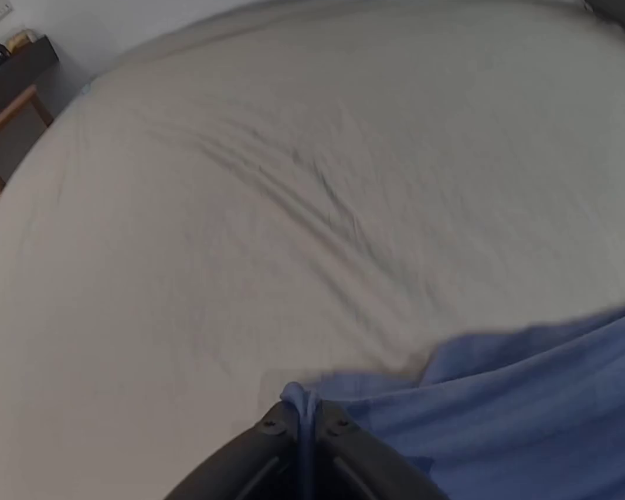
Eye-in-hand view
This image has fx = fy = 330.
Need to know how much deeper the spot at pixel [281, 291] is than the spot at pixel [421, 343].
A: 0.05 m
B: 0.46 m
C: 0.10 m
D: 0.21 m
A

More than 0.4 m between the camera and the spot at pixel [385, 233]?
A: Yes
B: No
B

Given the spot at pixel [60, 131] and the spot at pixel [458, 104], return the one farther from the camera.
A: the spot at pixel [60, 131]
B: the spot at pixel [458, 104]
A

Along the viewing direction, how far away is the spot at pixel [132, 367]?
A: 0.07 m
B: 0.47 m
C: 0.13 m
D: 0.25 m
D

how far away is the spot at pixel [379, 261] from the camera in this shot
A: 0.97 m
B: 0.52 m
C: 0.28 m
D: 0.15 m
C

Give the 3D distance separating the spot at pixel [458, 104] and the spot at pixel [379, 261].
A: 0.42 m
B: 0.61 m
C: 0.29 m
C

